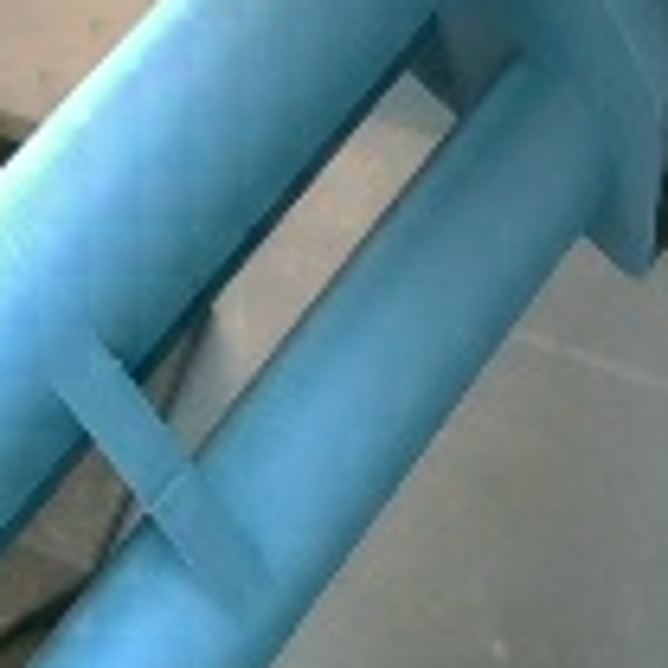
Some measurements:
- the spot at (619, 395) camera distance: 0.307 metres
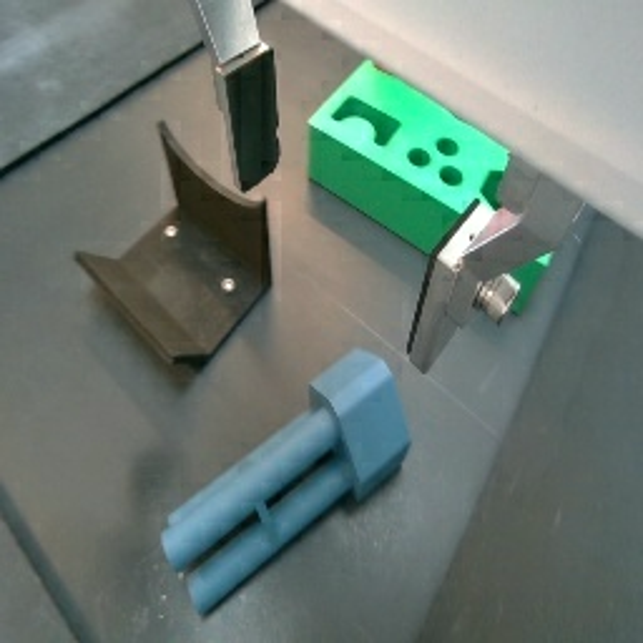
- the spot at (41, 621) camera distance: 0.218 metres
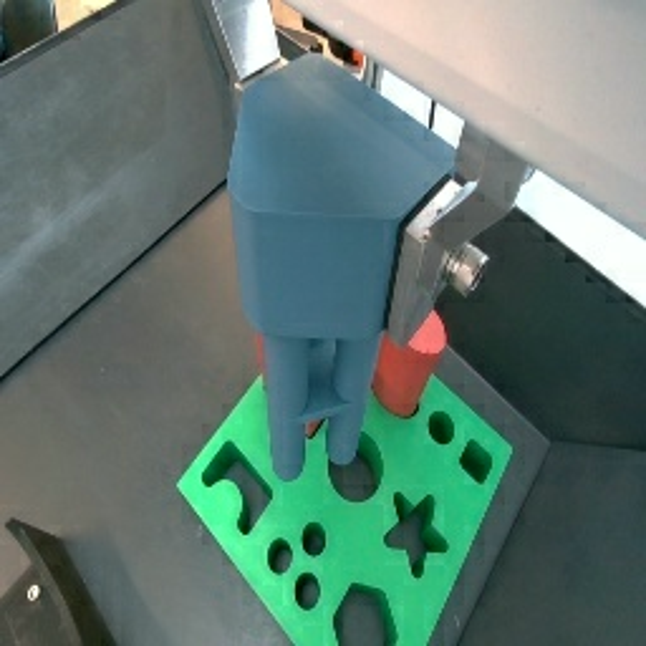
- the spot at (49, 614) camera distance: 0.358 metres
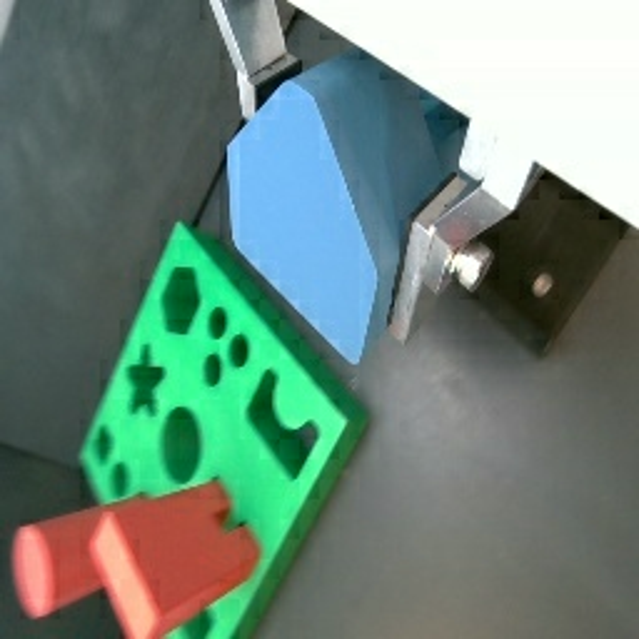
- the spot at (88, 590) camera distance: 0.298 metres
